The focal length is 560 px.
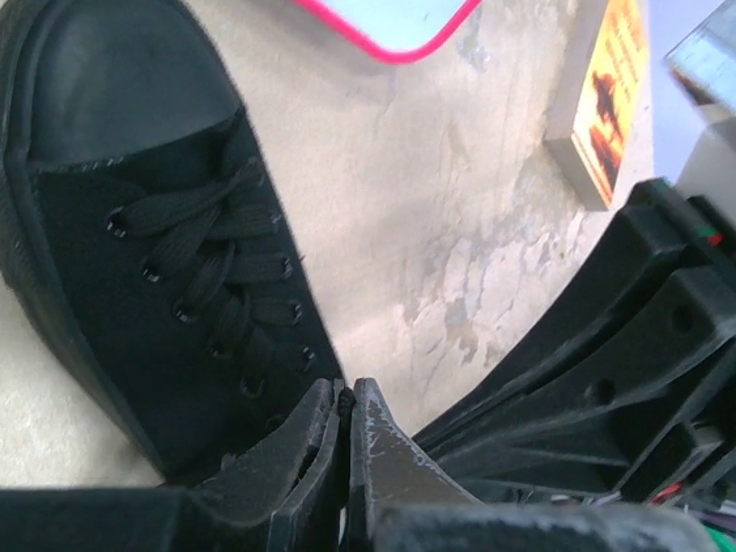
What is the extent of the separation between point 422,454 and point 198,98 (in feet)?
0.438

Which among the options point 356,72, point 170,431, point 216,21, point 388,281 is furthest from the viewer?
point 388,281

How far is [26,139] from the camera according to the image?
0.498ft

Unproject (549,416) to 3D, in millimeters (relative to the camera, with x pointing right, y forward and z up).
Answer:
(57, 172, -44)

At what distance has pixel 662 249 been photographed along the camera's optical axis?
154mm

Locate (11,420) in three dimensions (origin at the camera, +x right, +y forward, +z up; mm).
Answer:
(-114, 178, -46)

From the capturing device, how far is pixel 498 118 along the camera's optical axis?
383 mm

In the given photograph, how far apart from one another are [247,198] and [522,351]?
104mm

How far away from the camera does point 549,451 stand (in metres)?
0.189

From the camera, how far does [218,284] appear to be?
0.581 ft

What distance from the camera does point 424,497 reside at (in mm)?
74

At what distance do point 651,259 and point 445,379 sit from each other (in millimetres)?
212

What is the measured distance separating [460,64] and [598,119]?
168 mm

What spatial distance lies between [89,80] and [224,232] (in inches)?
2.17

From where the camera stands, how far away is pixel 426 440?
7.70 inches

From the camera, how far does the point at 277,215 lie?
0.195 m

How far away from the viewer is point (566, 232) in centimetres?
46.9

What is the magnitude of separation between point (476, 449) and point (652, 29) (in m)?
0.597

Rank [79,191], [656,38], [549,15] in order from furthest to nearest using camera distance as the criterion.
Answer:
1. [656,38]
2. [549,15]
3. [79,191]

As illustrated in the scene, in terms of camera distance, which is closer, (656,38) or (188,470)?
(188,470)

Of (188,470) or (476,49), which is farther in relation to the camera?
(476,49)

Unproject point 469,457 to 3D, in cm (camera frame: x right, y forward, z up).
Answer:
(3.5, 19.0, -6.2)

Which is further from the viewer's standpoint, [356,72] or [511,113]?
[511,113]
